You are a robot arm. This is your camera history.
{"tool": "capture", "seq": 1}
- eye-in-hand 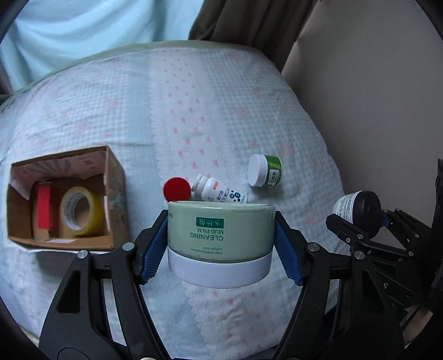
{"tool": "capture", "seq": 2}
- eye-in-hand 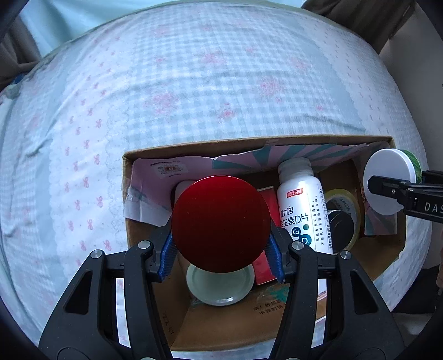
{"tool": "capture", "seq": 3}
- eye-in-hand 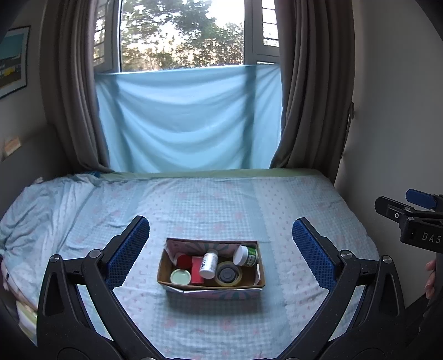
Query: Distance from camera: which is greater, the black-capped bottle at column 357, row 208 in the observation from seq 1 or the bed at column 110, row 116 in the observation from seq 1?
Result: the bed
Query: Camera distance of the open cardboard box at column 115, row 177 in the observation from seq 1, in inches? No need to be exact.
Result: 10 inches
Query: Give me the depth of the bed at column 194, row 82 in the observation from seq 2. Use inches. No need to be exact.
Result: 9 inches
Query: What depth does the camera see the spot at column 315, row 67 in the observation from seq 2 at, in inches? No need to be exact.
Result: 11 inches
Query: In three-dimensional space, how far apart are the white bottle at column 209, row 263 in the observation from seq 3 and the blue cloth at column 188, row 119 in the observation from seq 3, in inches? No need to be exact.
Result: 34 inches
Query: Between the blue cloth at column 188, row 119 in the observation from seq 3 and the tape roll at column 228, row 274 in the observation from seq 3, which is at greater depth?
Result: the blue cloth
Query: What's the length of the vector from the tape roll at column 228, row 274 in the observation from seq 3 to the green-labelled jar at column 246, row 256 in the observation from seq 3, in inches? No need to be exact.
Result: 3 inches
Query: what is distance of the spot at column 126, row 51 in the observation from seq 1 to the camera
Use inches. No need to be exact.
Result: 18 inches
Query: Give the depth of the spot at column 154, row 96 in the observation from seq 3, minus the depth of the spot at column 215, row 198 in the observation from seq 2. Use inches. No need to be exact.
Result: 35 inches
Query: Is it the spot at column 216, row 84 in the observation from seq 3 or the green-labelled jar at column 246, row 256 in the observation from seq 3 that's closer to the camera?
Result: the green-labelled jar at column 246, row 256 in the observation from seq 3
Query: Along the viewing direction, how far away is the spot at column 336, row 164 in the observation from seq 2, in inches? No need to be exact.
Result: 9 inches
